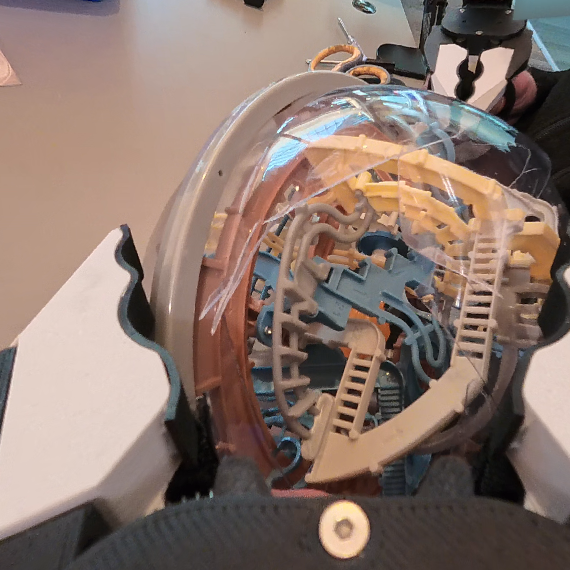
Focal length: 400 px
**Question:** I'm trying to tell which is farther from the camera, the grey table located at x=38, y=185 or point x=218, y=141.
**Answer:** The grey table located at x=38, y=185.

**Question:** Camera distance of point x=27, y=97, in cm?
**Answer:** 36.1 cm.

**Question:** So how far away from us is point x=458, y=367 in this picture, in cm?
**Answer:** 11.4 cm.

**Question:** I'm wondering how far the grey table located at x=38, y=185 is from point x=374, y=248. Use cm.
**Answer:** 28.7 cm.

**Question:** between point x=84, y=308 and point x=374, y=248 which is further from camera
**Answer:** Point x=374, y=248.

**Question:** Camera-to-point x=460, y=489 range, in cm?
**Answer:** 5.6 cm.

